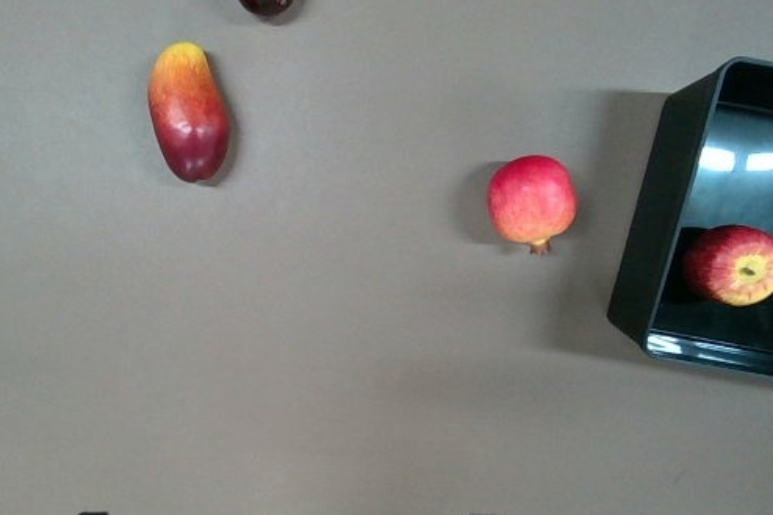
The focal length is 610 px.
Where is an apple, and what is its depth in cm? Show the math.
Position in the image: (734, 263)
Endpoints: (733, 224), (733, 306)
Apparent size = 306 - 224 = 82 px
Real size: about 7.2 cm
Depth = focal length * real size / apparent size = 610 * 7.2 / 82 = 53.6 cm
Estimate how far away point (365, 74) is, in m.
0.57
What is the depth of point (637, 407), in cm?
62.0
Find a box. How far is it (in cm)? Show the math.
Position in the image: (737, 146)
Endpoints: (712, 365), (761, 61)
Apparent size = sqrt((761 - 712)^2 + (365 - 61)^2) = 308 px
Real size: about 28.5 cm
Depth = focal length * real size / apparent size = 610 * 28.5 / 308 = 56.4 cm
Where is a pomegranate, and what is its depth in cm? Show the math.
Position in the image: (532, 194)
Endpoints: (502, 236), (561, 163)
Apparent size = sqrt((561 - 502)^2 + (236 - 163)^2) = 94 px
Real size: about 7.8 cm
Depth = focal length * real size / apparent size = 610 * 7.8 / 94 = 50.6 cm
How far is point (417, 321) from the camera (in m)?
0.61
